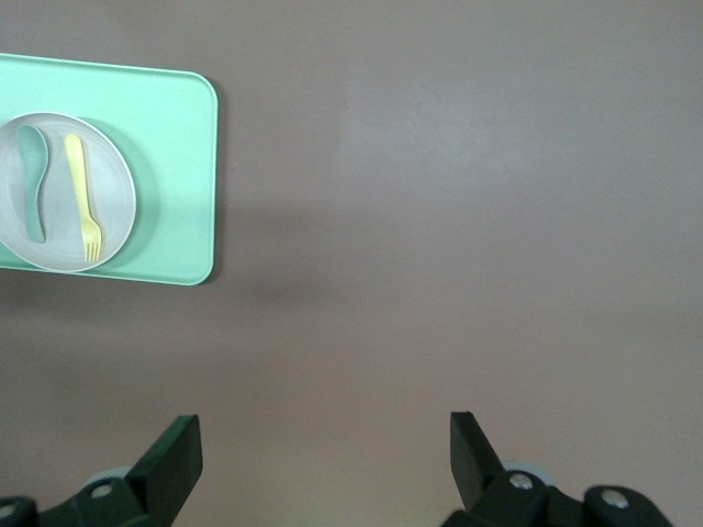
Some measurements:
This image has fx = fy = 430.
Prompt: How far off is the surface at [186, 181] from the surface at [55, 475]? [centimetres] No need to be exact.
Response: 50 centimetres

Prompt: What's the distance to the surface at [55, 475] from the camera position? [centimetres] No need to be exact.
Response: 64 centimetres

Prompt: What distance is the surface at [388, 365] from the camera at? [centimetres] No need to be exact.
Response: 59 centimetres

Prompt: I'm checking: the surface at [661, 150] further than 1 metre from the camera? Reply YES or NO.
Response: NO

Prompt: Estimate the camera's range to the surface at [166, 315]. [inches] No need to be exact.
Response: 23 inches

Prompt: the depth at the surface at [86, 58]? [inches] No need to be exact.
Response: 20 inches

